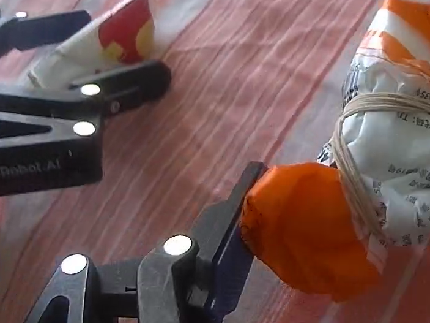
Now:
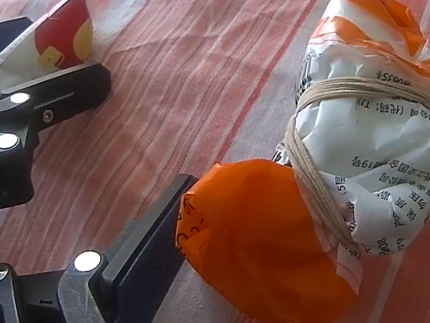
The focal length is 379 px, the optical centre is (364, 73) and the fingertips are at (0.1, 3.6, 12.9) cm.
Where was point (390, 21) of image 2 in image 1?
out of view
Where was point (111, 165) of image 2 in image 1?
[169, 153]
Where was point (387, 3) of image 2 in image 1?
out of view
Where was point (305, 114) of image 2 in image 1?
[351, 122]
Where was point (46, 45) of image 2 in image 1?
[110, 40]
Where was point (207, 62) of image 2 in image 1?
[263, 68]
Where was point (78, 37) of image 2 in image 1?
[140, 35]
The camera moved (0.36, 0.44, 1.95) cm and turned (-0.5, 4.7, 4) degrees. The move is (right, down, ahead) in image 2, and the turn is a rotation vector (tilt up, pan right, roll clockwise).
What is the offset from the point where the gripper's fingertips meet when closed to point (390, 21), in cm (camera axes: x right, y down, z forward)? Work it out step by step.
In image 1: out of view, so can't triangulate
Depth ≈ 11.4 cm
Right of the camera = (x − centre x) × depth ÷ focal length = (390 − 364) × 11.4 ÷ 379 = 0.8 cm
Down from the camera = (y − centre y) × depth ÷ focal length = (21 − 73) × 11.4 ÷ 379 = -1.6 cm
Offset = (right, down, depth) − fingertips = (0.8, -1.6, 11.4) − (0.1, 3.6, 12.9) = (0.7, -5.2, -1.5) cm
If I closed now, would that point be between the fingertips? no
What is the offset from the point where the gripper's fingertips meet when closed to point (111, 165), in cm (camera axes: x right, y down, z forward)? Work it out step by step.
In image 1: (169, 153)
Lens distortion: too large to triangulate
Depth ≈ 11.3 cm
Right of the camera ≈ -9.3 cm
Down from the camera ≈ 3.4 cm
Offset = (right, down, depth) − fingertips = (-9.3, 3.4, 11.3) − (0.1, 3.6, 12.9) = (-9.4, -0.2, -1.6) cm
If I closed now, would that point be between the fingertips? no
